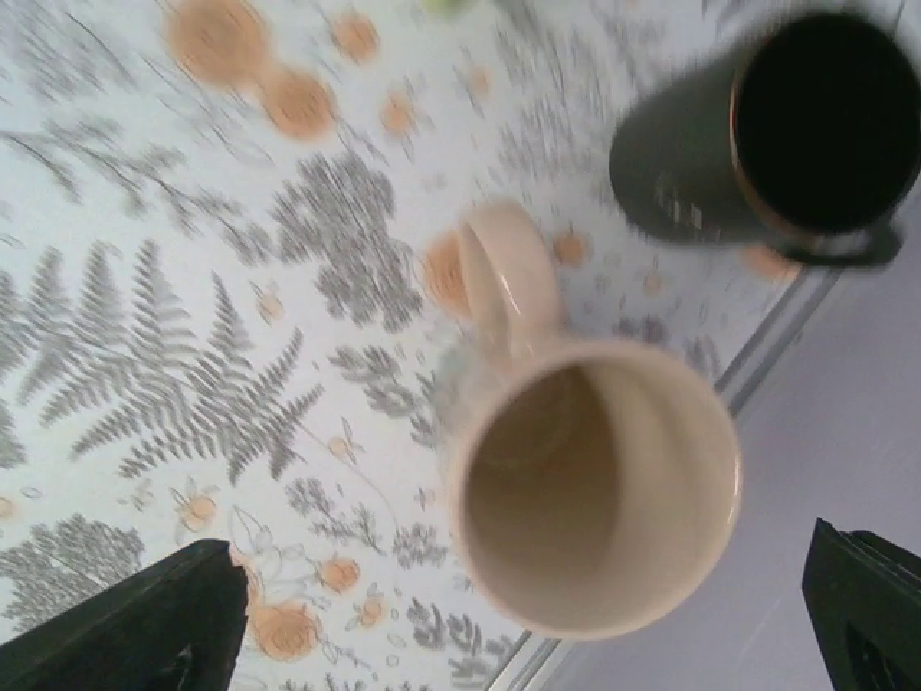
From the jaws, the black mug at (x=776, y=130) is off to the right as seen in the photo.
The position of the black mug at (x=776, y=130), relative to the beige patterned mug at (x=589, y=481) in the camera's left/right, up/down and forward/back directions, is 8 centimeters right, 15 centimeters up and 1 centimeter forward.
